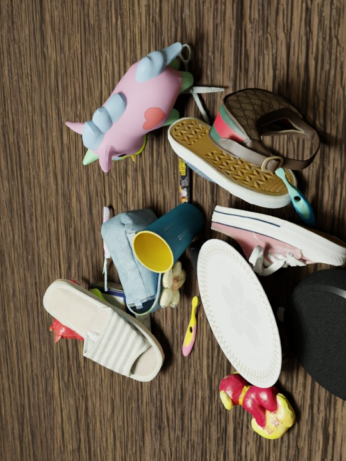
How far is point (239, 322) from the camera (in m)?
0.91
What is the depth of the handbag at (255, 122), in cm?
78.8
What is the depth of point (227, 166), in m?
0.87
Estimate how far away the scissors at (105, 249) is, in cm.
115.4
